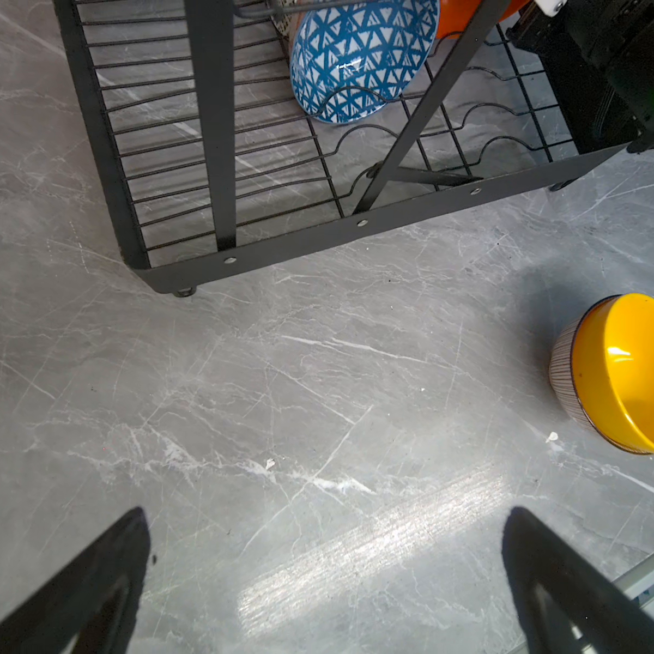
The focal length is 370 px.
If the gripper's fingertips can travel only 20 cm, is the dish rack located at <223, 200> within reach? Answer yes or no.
yes
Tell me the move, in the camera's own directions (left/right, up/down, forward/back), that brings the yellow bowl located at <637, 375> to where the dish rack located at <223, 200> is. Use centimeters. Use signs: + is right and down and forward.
[-30.8, -9.7, -13.1]
